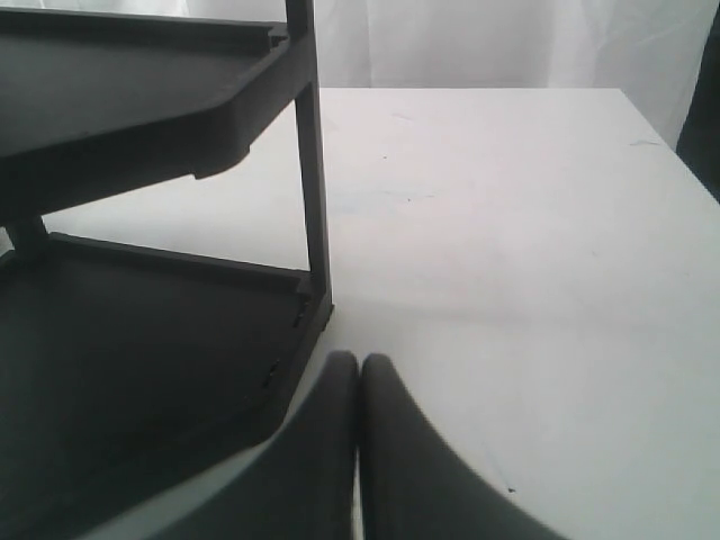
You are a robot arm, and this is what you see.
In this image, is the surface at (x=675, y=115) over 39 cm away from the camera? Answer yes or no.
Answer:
yes
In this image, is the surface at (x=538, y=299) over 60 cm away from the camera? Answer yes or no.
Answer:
no
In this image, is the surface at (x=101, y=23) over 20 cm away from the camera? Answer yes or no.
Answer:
yes
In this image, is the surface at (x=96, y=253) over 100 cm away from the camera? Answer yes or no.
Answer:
no
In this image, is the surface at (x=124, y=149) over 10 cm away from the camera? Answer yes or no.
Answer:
yes
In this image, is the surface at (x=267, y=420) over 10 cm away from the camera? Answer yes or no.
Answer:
yes
